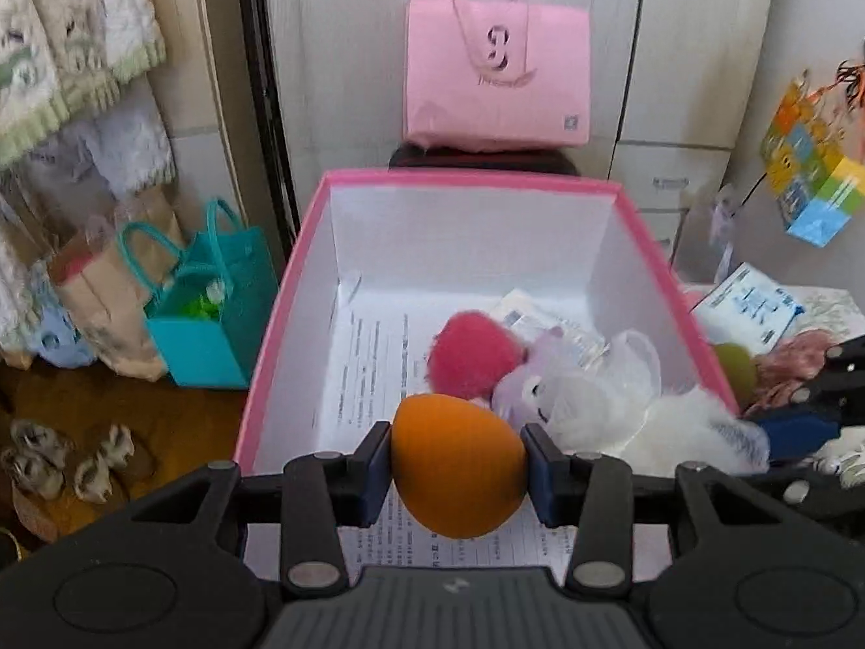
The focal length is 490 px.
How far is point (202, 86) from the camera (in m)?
0.85
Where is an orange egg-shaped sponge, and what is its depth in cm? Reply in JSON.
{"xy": [456, 458], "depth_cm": 13.0}
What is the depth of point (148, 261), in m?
0.84
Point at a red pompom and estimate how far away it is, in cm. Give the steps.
Pixel: (474, 351)
Edges: (437, 335), (498, 382)
Apparent size = sqrt((498 - 437)**2 + (382 - 335)**2) = 77 px
True size ~ 4.8 cm
Depth = focal length * true size / apparent size = 490 * 4.8 / 77 = 30.5 cm
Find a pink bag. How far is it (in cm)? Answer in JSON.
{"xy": [497, 75], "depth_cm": 73.4}
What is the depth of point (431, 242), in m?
0.34
